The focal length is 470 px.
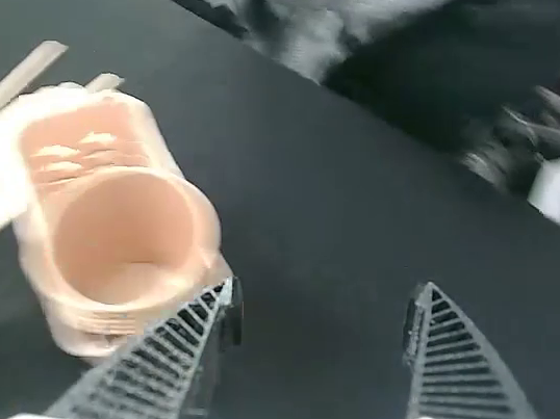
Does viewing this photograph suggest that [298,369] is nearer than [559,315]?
Yes

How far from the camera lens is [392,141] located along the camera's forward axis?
1.595 feet

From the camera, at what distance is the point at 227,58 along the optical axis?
503 millimetres

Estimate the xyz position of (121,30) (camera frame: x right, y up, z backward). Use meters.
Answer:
(-0.167, 0.189, -0.498)

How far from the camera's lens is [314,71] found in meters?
0.523

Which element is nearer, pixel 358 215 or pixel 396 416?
pixel 396 416

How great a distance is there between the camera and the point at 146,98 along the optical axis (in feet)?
1.523

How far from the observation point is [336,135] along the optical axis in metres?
0.479

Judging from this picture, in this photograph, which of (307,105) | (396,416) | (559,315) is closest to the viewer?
(396,416)

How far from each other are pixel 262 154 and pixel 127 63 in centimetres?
16.9

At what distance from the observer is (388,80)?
0.513 m

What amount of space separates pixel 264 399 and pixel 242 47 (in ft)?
1.171

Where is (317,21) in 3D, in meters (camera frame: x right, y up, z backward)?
(0.039, 0.196, -0.496)

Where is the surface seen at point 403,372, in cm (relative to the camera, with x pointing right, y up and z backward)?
(10.0, -13.3, -38.8)

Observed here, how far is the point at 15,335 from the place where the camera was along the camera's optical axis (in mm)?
351

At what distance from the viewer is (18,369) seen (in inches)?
13.42

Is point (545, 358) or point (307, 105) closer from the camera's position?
point (545, 358)

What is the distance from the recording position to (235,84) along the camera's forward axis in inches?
19.26

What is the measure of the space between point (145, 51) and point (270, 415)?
0.371 meters

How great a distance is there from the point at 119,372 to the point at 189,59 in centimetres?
44.9

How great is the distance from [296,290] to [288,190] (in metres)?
0.096

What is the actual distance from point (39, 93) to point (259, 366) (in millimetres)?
322

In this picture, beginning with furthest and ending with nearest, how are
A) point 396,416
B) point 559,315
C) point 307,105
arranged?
point 307,105 → point 559,315 → point 396,416
